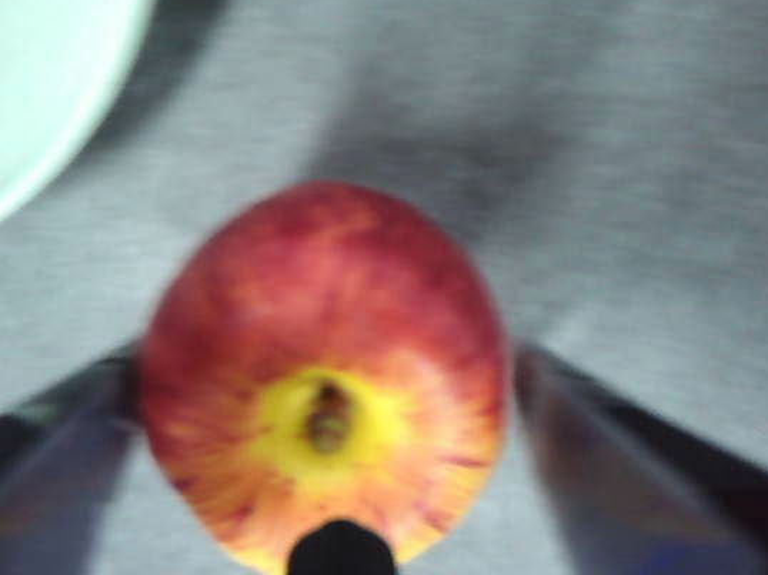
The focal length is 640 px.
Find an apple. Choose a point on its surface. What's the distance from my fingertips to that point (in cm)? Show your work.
Where the fingertips would meet: pixel (330, 354), depth ≈ 13.4 cm
Apple: pixel (320, 291), depth ≈ 10.1 cm
Forward = object depth − fingertip depth = 10.1 − 13.4 = -3.3 cm
Right of the fingertips ≈ -0.2 cm
Down from the fingertips ≈ -1.6 cm
Distance = √(forward² + right² + down²) = √((-3.3)² + (-0.2)² + (-1.6)²) = 3.7 cm
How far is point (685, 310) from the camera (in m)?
0.153
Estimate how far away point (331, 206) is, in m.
0.109
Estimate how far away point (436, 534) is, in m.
0.108
